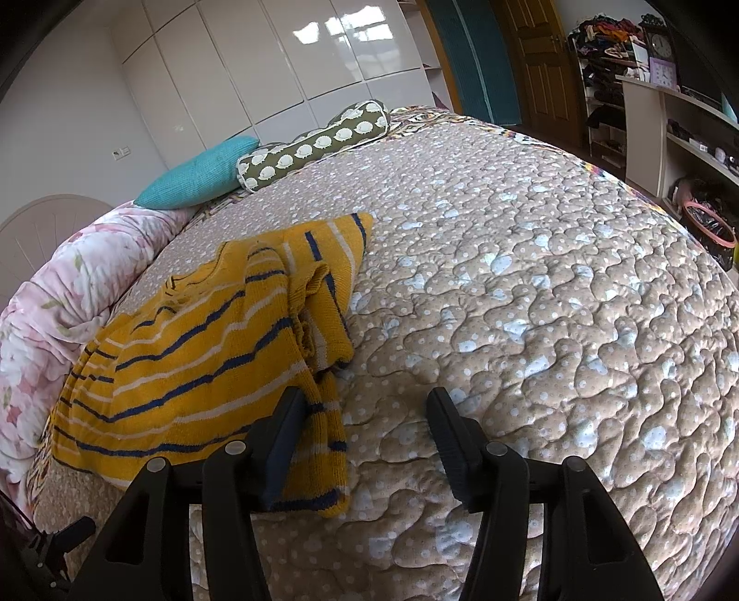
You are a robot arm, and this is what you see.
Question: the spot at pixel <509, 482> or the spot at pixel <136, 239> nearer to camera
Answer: the spot at pixel <509, 482>

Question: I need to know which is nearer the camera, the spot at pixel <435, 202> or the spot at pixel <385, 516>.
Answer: the spot at pixel <385, 516>

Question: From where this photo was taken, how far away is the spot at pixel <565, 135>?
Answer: approx. 1614 millimeters

